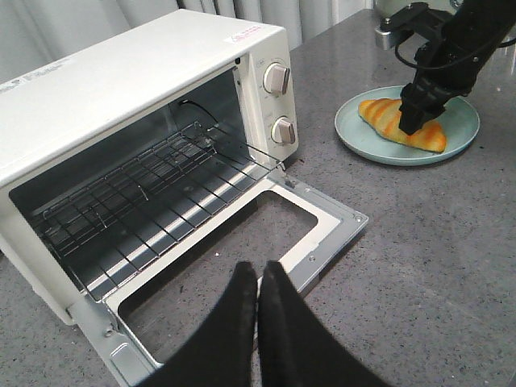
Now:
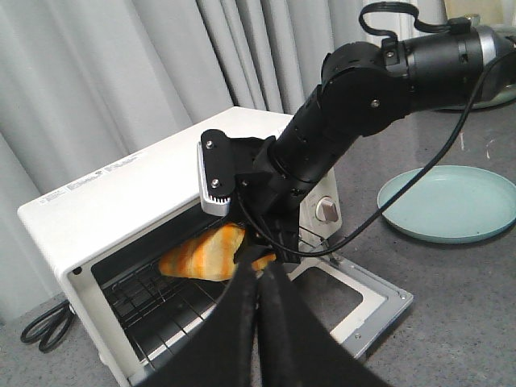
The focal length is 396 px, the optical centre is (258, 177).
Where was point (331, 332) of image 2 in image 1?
[285, 255]
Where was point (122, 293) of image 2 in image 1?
[55, 221]
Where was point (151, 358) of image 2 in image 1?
[90, 288]
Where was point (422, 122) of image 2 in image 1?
[382, 41]
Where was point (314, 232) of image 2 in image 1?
[269, 154]
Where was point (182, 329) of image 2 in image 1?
[125, 257]
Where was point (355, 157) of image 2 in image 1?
[312, 76]
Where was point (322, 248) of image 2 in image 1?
[278, 171]
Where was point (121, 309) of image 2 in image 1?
[55, 237]
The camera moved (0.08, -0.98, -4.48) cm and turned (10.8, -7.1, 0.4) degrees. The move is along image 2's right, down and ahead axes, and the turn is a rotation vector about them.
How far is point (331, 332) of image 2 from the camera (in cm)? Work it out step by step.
Match in image 1: (285, 255)
Lens distortion: small
Without the rotation = (285, 255) rotated by (-10.8, 7.1, -0.4) degrees = (339, 338)
Shift in x = 339 - 331 = 8 px, too small to triangulate
Estimated depth ~ 43.7 cm
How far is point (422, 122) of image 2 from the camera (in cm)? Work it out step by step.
Match in image 1: (382, 41)
Lens distortion: small
Without the rotation = (382, 41) rotated by (-10.8, 7.1, -0.4) degrees = (430, 115)
Shift in x = 430 - 422 = 8 px, too small to triangulate
Estimated depth ~ 89.4 cm
